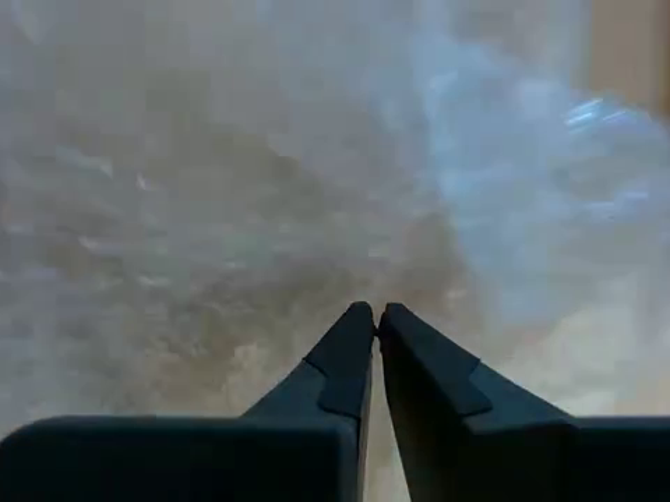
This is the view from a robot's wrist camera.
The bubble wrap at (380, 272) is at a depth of 115 millimetres.
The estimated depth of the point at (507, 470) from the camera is 45 millimetres.
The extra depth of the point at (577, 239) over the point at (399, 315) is 36 millimetres.
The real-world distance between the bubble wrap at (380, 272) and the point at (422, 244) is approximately 13 millimetres.
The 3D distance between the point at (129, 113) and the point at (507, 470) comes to 93 millimetres.
